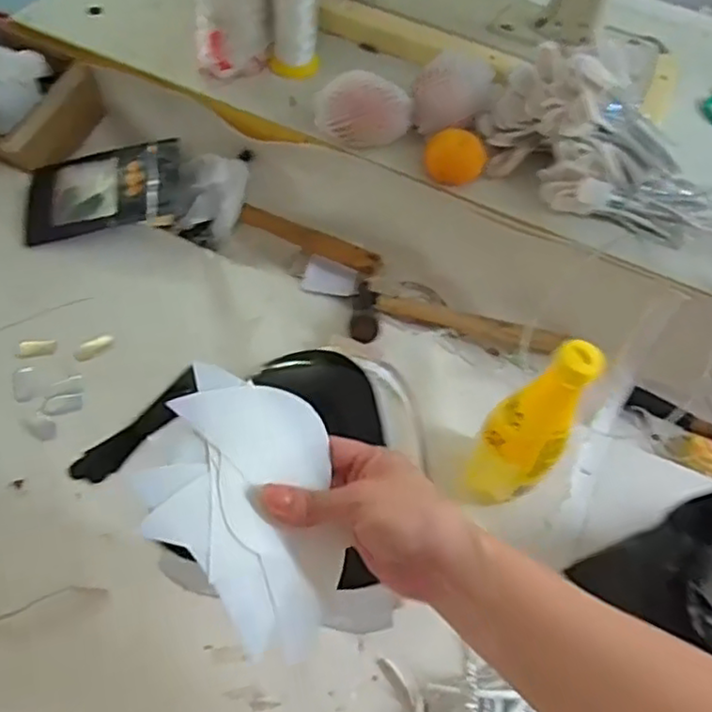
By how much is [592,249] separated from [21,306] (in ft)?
1.965

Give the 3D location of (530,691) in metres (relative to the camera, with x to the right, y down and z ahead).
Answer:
(0.091, 0.175, 0.348)

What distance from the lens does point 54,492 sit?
578 mm

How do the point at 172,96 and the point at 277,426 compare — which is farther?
the point at 172,96

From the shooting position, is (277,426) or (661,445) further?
(661,445)

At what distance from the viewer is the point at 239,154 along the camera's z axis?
31.25 inches

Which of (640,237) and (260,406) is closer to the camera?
(260,406)

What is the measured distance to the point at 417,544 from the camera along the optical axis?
36.4cm

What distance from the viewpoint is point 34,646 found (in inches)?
20.04

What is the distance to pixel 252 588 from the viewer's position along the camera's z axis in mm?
381

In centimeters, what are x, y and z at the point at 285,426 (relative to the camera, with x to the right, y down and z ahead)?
(-4.4, 4.4, 40.9)

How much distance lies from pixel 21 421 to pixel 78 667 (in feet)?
0.758

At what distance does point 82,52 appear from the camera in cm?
76.4

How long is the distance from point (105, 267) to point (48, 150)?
200 mm

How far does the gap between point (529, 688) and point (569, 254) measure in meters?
0.476

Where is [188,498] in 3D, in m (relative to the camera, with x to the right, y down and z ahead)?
(-0.097, 0.082, 0.377)

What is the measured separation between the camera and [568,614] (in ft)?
1.096

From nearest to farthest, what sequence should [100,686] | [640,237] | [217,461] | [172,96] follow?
[217,461]
[100,686]
[640,237]
[172,96]

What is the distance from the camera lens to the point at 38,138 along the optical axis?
76.7cm

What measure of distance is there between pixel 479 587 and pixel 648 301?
45.1 centimetres

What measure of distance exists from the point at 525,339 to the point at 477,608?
392 millimetres

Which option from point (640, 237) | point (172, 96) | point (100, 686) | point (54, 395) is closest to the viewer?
point (100, 686)

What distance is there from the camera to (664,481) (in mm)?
647
